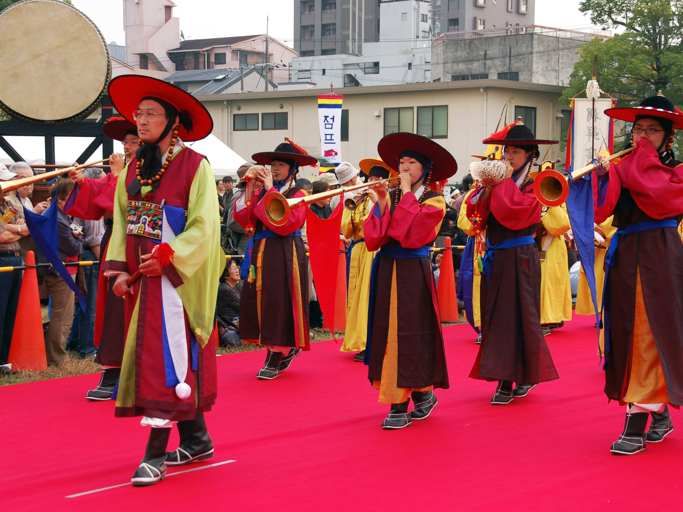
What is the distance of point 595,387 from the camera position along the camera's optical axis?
5.82m

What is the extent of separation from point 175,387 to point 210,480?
481 mm

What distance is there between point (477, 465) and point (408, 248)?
1.40 metres

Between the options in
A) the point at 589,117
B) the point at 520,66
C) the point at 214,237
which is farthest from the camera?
the point at 520,66

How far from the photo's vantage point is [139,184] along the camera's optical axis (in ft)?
12.5

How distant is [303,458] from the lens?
4.10m

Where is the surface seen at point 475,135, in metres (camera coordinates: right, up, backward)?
(4.10, 3.68, -24.26)

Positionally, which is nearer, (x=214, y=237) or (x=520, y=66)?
(x=214, y=237)

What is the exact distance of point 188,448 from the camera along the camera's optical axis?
3.93 metres

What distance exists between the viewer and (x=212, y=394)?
3846 millimetres

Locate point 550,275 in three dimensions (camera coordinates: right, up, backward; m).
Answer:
(2.15, -0.20, -8.18)

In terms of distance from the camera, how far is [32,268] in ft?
21.2

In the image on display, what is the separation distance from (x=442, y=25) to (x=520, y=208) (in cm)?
5613

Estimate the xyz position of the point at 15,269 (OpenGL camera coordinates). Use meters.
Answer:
(-2.59, -0.11, -6.38)

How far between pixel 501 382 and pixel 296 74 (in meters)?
36.0

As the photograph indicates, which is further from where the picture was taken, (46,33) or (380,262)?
(46,33)

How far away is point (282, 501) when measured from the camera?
11.3 feet

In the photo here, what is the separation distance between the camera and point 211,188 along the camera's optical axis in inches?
150

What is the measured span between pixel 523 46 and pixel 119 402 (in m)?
32.2

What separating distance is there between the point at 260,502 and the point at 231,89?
35.1 meters

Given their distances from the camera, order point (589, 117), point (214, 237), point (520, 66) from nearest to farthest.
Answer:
point (214, 237) → point (589, 117) → point (520, 66)

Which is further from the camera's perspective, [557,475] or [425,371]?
[425,371]

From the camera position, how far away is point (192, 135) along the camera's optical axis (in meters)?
4.12
